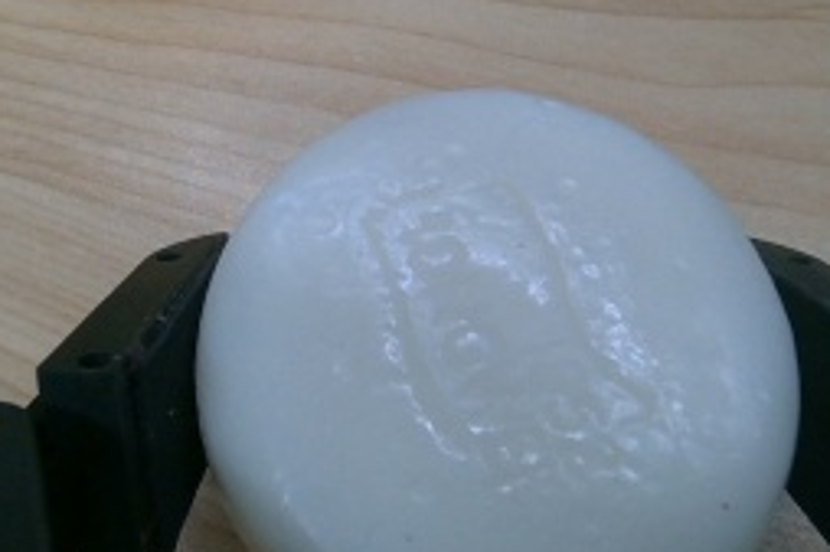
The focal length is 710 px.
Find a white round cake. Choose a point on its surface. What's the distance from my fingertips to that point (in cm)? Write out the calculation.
Where the fingertips would meet: at (470, 295), depth ≈ 11.2 cm
White round cake: at (498, 406), depth ≈ 5.9 cm
Ahead = object depth - fingertip depth = 5.9 - 11.2 = -5.3 cm
Right of the fingertips ≈ -0.2 cm
Down from the fingertips ≈ 0.6 cm
Total distance = sqrt(ahead^2 + right^2 + down^2) = sqrt((-5.3)^2 + (-0.2)^2 + 0.6^2) = 5.3 cm
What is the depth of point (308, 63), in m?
0.132
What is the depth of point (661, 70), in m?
0.131
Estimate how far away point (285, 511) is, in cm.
5.9
